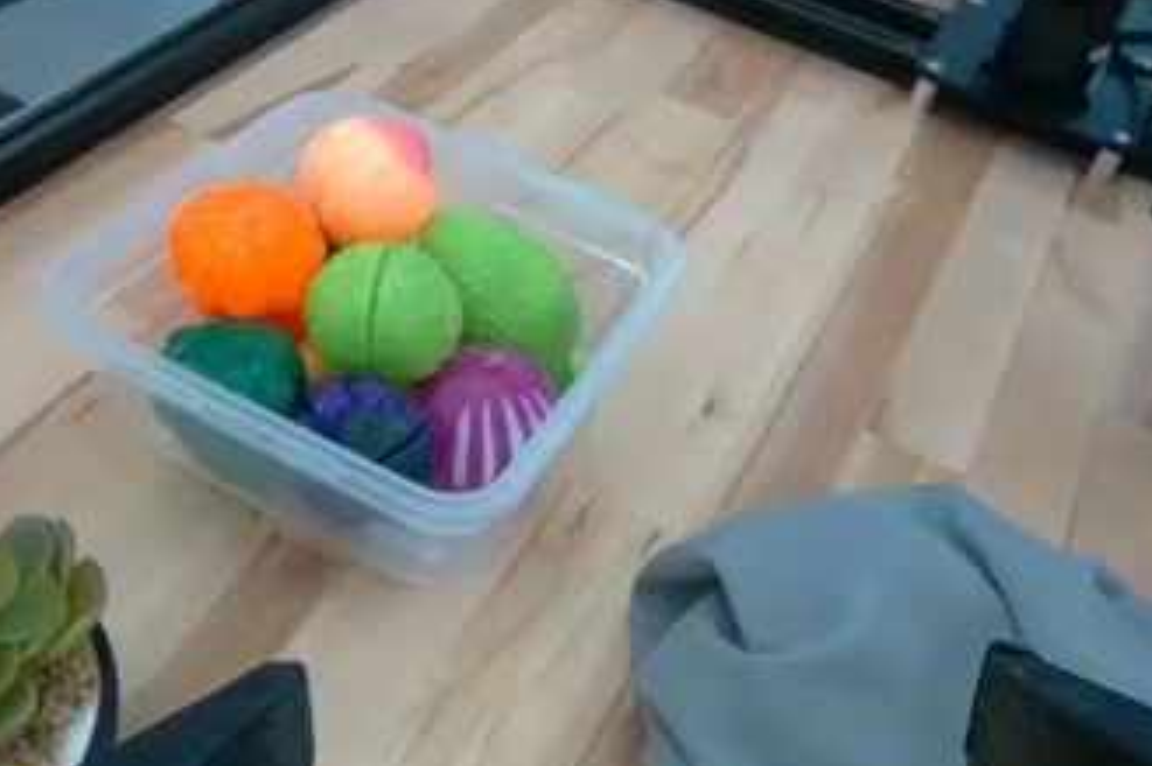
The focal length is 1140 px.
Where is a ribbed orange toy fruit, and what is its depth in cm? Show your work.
Position in the image: (243, 229)
Opposite edges: (169, 250), (323, 250)
Apparent size = 323 − 169 = 154 px
Real size ≈ 5.0 cm
Distance = focal length × real size / apparent size = 1140 × 5.0 / 154 = 37.0 cm
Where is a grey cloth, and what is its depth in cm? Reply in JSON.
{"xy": [824, 613], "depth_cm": 33.5}
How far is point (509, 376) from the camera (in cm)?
37.9
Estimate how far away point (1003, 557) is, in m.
0.359
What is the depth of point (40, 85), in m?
2.012
